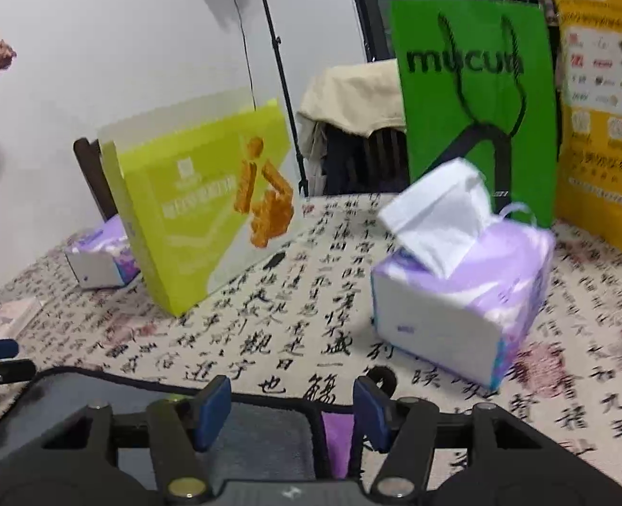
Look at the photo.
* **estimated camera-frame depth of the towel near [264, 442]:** 0.179 metres
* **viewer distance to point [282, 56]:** 1.597 metres
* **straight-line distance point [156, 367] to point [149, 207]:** 0.140 metres
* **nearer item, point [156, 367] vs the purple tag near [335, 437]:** the purple tag near [335, 437]
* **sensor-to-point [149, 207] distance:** 0.289 metres
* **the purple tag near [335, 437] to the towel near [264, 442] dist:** 0.041 metres
